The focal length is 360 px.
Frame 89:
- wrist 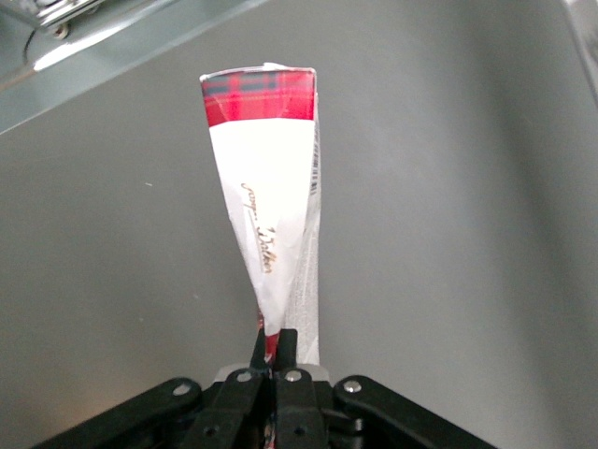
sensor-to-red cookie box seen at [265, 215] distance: 134 mm.
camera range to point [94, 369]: 658 mm.
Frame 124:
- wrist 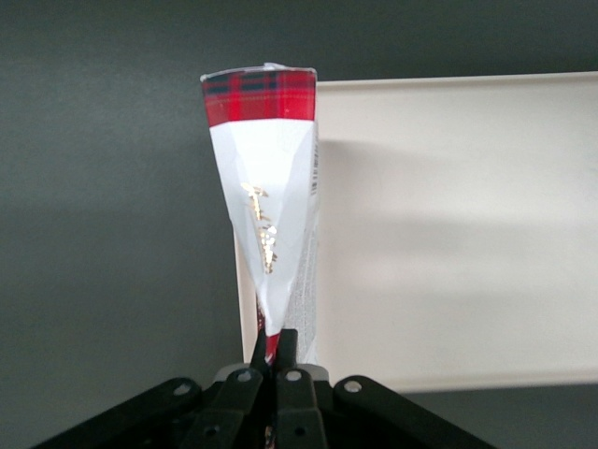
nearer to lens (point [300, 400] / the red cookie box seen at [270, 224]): Point [300, 400].
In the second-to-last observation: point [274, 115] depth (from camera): 132 mm.
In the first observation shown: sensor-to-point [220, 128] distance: 133 mm.
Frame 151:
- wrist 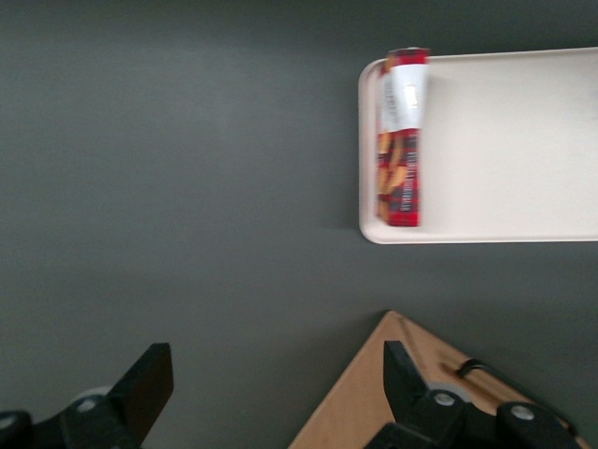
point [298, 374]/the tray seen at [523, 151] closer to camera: The tray seen at [523, 151].
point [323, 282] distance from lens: 582 mm.
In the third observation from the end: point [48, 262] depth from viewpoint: 649 mm.
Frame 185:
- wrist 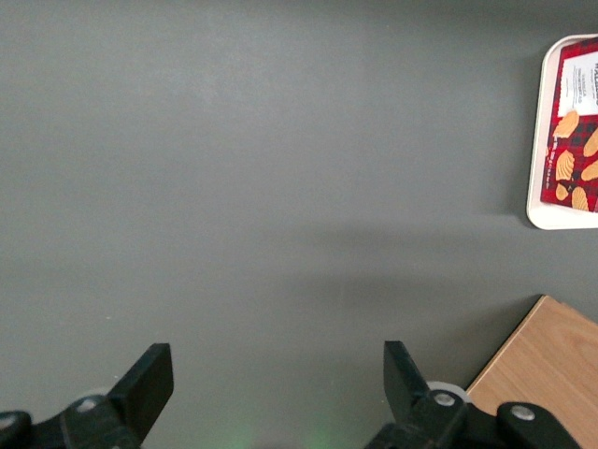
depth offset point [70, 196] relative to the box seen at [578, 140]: 72 mm.
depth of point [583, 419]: 438 mm.
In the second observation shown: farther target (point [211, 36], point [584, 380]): Point [584, 380].
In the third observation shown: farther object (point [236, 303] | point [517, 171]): Point [236, 303].
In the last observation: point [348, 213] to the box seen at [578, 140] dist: 317 mm.
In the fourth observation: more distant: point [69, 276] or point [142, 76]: Point [69, 276].
